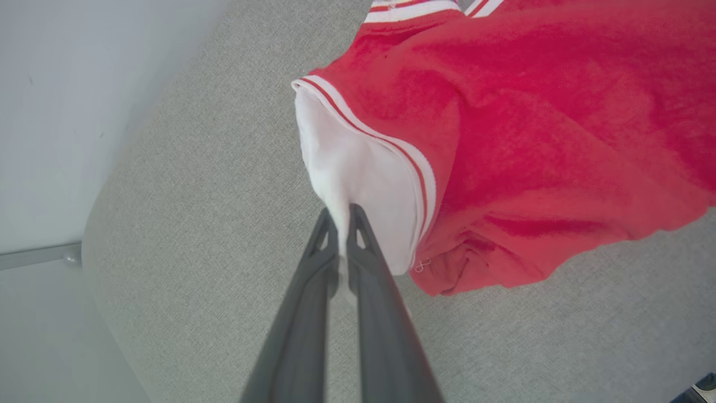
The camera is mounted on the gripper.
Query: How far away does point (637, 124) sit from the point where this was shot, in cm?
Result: 15.9 cm
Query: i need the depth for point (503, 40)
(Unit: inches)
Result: 6.3 in
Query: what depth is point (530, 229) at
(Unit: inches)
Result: 6.7 in
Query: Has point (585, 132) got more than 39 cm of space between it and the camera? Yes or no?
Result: no
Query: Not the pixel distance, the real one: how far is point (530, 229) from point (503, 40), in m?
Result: 0.117 m
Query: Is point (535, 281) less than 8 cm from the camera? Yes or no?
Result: no
